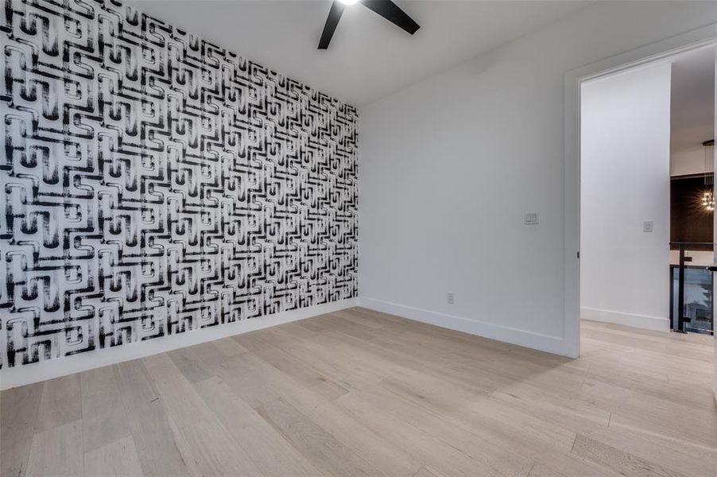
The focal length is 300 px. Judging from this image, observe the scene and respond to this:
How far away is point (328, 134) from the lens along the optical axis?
380 cm

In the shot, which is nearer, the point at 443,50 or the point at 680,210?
the point at 443,50

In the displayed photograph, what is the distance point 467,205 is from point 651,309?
231 cm

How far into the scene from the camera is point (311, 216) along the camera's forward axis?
11.9 feet

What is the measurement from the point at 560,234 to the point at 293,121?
2.91m

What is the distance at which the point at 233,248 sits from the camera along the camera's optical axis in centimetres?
290

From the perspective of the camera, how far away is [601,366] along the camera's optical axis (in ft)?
7.34

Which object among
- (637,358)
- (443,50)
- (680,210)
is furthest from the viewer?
(680,210)

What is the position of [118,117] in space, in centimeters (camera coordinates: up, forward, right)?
(93, 227, -184)

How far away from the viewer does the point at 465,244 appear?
305cm

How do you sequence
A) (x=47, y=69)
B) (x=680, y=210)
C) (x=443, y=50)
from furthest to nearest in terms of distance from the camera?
(x=680, y=210) → (x=443, y=50) → (x=47, y=69)

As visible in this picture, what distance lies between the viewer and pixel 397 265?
3689 mm

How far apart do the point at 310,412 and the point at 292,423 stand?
0.42ft

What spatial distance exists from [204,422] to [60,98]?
234 centimetres

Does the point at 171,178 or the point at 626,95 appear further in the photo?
the point at 626,95

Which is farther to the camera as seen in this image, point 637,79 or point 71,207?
point 637,79

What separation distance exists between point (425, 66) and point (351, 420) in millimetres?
3257

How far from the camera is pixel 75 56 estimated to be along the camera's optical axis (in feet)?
6.89

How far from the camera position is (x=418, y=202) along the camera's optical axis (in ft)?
11.4

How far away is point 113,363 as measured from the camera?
2238 mm

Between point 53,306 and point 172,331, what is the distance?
78 centimetres

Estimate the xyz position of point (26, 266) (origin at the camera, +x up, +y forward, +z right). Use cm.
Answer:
(-18, 193, -216)

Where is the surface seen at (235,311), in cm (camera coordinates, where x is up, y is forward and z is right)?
(-72, 293, -121)
